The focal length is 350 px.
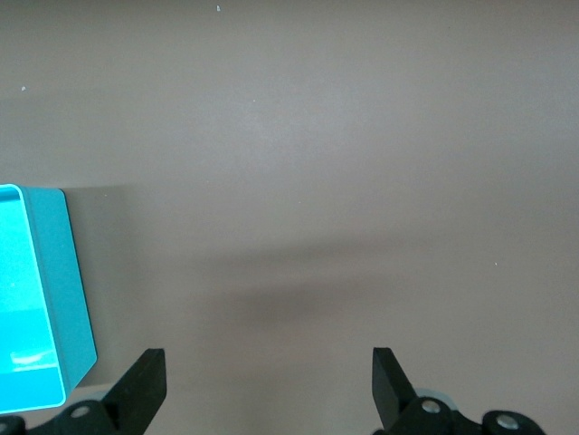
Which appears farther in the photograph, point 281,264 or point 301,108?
point 281,264

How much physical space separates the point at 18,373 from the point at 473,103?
87.6 centimetres

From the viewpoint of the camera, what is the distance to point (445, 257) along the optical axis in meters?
0.583

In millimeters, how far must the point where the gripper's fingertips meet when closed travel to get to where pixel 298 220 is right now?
413

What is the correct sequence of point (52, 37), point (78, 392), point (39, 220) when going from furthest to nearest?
point (78, 392) > point (52, 37) > point (39, 220)

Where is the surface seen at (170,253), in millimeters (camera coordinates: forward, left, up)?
(579, 201, -53)

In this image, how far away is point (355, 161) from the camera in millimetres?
559

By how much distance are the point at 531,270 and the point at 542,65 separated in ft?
1.076

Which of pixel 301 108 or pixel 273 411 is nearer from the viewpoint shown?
pixel 301 108

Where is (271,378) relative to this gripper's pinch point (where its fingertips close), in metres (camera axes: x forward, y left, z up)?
(0.450, 0.026, -0.213)

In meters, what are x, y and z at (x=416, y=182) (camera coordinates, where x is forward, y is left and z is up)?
(0.564, -0.200, 0.063)

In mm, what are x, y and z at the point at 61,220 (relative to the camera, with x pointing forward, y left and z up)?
(544, 361, 1)

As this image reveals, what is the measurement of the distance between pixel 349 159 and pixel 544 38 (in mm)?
347

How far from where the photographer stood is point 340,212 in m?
0.571

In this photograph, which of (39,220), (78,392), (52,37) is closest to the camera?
(39,220)

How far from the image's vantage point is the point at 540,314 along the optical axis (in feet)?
1.966

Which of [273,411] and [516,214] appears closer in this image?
[516,214]

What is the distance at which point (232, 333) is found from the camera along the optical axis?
60.1 cm

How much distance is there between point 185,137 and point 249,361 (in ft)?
1.282

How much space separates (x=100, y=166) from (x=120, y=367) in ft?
1.139

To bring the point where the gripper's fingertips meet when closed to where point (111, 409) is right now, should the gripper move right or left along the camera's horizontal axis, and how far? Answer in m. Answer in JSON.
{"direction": "left", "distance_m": 0.048}

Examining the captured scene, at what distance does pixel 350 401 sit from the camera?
2.040ft

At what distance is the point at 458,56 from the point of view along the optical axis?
53.6 cm

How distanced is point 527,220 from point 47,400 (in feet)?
2.678

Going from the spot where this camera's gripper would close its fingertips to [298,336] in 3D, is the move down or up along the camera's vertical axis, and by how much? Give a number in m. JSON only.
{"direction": "down", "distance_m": 0.136}

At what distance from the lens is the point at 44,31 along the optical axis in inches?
20.73

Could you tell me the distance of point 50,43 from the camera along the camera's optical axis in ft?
1.736
